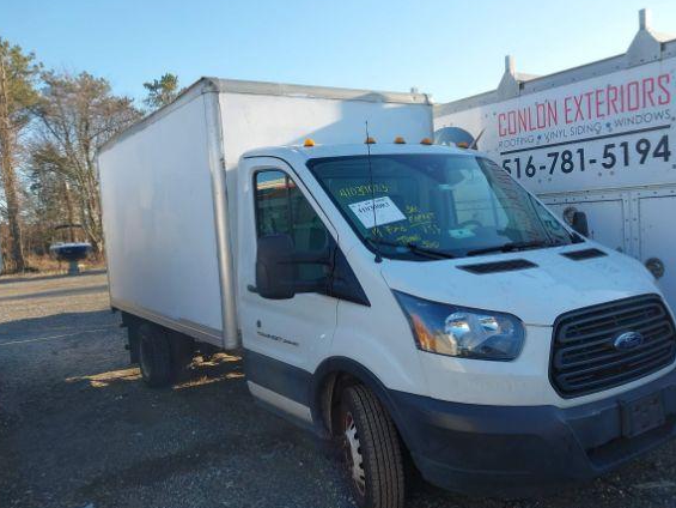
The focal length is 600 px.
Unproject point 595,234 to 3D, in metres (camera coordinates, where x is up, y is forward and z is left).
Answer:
(0.18, 5.48, -2.39)

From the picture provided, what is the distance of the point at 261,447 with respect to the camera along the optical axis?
4.75 m

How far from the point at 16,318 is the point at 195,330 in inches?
417

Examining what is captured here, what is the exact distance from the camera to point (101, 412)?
20.2ft

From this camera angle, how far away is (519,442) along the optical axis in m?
2.71

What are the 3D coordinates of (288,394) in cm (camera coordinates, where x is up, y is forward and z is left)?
(-94, 399, 33)

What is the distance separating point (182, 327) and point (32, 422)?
1.89 m

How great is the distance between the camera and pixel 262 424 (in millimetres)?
5236

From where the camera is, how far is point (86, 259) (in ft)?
107

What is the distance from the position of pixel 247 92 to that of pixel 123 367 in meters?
4.87

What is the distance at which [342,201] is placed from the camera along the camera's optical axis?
12.0 ft

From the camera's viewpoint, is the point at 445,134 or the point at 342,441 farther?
the point at 445,134

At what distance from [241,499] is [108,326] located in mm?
8609

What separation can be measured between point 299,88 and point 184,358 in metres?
3.24

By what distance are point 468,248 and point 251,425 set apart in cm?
279

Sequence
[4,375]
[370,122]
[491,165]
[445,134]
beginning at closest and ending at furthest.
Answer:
1. [491,165]
2. [370,122]
3. [445,134]
4. [4,375]

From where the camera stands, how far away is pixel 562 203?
227 inches

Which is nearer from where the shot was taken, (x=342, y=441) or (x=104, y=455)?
(x=342, y=441)

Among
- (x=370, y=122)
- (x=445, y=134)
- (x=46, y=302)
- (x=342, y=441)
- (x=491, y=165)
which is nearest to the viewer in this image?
(x=342, y=441)

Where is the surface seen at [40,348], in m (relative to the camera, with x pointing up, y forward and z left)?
(-1.53, 9.84, 4.86)

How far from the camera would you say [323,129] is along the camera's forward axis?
205 inches

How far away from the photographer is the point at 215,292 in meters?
4.86

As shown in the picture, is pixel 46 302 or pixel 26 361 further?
pixel 46 302
